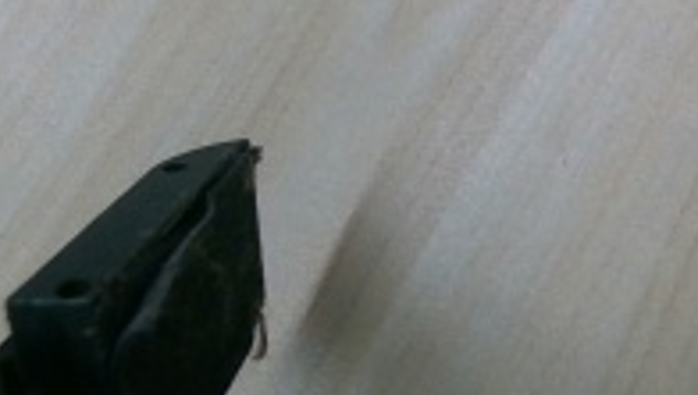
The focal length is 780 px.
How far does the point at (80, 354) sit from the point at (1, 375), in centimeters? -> 0.7 centimeters
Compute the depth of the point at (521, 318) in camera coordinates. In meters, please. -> 0.115 meters
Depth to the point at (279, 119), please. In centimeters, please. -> 13.8 centimeters
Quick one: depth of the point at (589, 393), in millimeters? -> 110 millimeters
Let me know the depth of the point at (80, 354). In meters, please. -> 0.069 meters
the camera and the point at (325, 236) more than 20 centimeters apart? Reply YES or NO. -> NO
